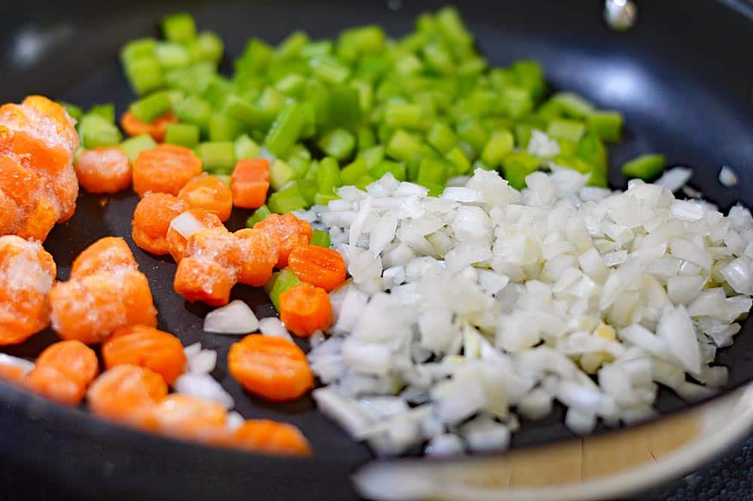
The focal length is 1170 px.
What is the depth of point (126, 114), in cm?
39.7
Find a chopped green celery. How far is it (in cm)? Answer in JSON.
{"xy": [285, 129], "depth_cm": 37.3}
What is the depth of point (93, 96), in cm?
40.6
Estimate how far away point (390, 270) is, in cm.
32.7
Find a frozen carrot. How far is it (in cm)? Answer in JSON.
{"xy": [270, 368], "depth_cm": 29.8}
